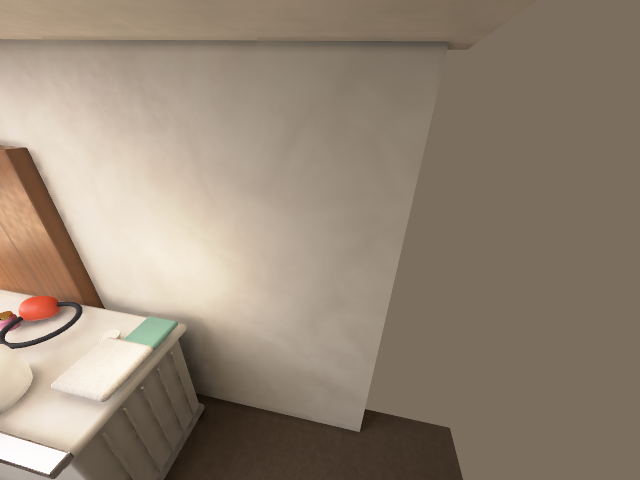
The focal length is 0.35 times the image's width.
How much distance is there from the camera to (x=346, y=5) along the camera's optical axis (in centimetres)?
62.6

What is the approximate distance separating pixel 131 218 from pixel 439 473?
290.6 centimetres

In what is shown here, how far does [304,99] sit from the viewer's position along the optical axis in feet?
3.398

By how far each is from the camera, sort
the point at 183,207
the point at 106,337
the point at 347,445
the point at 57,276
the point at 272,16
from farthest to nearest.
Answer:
the point at 347,445
the point at 57,276
the point at 106,337
the point at 183,207
the point at 272,16

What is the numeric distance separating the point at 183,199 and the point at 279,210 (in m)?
0.571

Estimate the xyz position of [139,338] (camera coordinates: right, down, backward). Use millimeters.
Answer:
(-1116, 609, -1492)

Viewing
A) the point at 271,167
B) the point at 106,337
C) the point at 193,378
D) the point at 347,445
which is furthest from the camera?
the point at 193,378

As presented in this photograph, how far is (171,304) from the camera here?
1.809m

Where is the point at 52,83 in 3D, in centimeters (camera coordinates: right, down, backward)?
(-134.3, -78.6, -121.2)

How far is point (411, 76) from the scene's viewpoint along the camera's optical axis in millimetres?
933

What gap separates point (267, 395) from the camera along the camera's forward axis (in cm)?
212.1

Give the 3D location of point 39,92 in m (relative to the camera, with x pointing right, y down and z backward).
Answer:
(-1.448, -0.762, -1.246)

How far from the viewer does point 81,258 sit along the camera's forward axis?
5.790 feet

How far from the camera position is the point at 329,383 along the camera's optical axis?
188.3cm

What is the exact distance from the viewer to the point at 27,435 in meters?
1.109

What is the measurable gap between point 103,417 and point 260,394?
119.2 cm

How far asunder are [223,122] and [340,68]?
0.582m

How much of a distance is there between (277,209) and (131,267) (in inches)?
48.65

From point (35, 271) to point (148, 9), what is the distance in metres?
2.111

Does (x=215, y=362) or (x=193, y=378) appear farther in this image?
(x=193, y=378)

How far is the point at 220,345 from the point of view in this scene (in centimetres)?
192.4

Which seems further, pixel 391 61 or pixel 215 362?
pixel 215 362

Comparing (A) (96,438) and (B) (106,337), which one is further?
(B) (106,337)
